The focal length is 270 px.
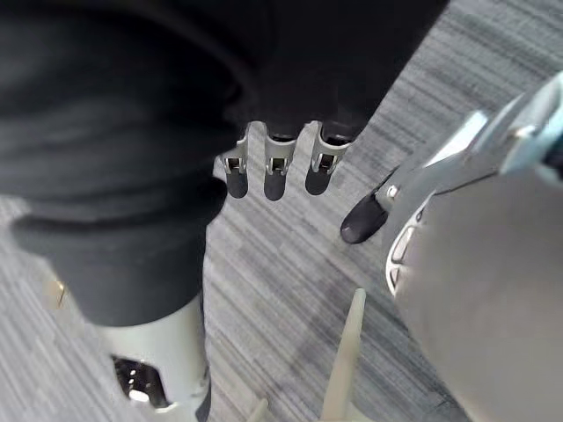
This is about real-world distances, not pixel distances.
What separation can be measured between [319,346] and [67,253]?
2.164ft

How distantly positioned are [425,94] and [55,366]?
158.1cm

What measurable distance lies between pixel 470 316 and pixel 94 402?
1.35 meters

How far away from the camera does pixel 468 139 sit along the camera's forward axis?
0.20 metres

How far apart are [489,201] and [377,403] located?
0.65 m

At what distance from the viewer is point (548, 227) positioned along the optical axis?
0.250ft

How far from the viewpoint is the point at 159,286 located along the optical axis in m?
0.06

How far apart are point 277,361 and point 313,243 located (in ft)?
1.05

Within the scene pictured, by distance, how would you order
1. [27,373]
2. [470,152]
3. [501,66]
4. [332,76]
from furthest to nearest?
1. [27,373]
2. [501,66]
3. [470,152]
4. [332,76]

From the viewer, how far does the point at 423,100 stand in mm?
506

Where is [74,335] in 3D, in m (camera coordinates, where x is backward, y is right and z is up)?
(-1.023, -0.772, -0.432)

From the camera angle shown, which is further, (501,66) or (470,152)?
(501,66)

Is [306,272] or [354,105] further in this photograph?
[306,272]

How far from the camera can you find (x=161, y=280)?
0.199 ft

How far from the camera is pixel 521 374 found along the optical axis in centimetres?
7.3

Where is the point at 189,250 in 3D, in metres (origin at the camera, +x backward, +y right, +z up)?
(-0.062, -0.020, -0.006)

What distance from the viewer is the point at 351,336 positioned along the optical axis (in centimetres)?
43.5

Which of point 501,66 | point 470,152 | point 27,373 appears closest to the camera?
point 470,152

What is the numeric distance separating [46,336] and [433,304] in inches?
59.19

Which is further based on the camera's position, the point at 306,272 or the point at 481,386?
the point at 306,272

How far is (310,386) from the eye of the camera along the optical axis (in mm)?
644

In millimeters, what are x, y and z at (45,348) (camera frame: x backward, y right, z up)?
(-1124, -977, -533)

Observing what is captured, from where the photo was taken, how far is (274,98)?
7.2 cm
